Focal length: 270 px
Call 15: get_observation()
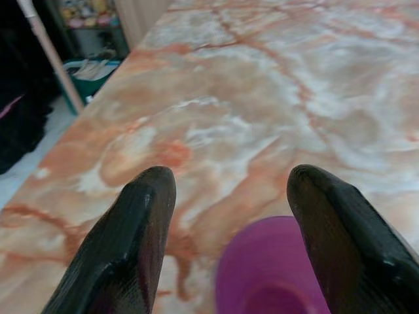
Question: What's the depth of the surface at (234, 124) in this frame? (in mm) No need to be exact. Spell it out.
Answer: three hundred thirty-two millimetres

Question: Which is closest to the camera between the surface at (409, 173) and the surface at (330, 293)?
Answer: the surface at (330, 293)

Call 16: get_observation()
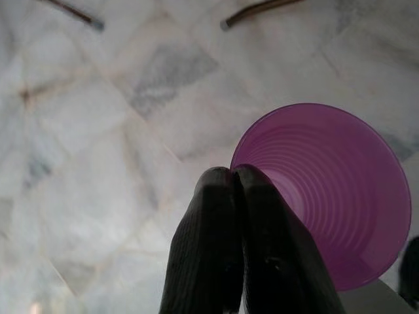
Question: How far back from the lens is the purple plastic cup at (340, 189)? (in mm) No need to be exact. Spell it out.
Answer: one hundred sixty-nine millimetres

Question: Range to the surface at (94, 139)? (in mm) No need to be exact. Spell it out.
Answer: seven hundred sixty-eight millimetres

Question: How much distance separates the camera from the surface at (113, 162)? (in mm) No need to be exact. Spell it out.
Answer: seven hundred forty millimetres

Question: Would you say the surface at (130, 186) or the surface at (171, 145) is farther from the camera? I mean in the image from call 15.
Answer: the surface at (171, 145)

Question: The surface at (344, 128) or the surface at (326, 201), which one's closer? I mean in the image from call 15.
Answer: the surface at (326, 201)

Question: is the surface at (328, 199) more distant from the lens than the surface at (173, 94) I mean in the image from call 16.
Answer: no

